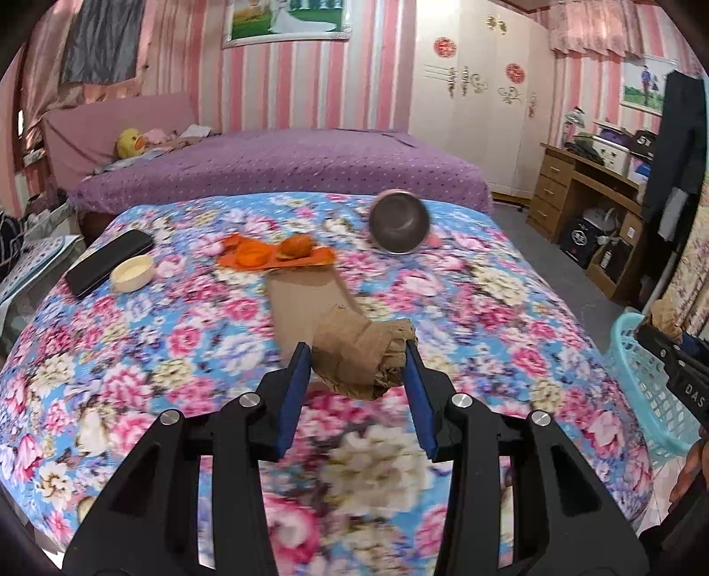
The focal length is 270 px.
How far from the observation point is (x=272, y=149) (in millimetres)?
1094

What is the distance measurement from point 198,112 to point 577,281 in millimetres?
3719

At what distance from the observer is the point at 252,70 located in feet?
6.743

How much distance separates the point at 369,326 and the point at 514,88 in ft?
9.606

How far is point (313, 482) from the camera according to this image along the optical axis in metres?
0.121

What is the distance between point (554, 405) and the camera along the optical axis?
159 millimetres

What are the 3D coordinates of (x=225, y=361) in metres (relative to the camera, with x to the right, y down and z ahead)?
(-0.099, 0.061, 0.187)

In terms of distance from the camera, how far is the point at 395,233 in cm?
34.6

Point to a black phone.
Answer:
(109, 262)

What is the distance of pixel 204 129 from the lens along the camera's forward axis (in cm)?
218.0

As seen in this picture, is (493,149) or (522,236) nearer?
(522,236)

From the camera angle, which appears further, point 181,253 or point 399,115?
point 399,115

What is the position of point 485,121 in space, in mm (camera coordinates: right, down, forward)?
(1204, -1482, 1997)

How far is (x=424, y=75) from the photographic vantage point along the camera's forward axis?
1.768m

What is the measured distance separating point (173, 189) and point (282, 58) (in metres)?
2.219

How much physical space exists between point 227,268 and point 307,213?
15.8cm

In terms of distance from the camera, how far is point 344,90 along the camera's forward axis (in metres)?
2.306

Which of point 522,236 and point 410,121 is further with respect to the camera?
point 410,121
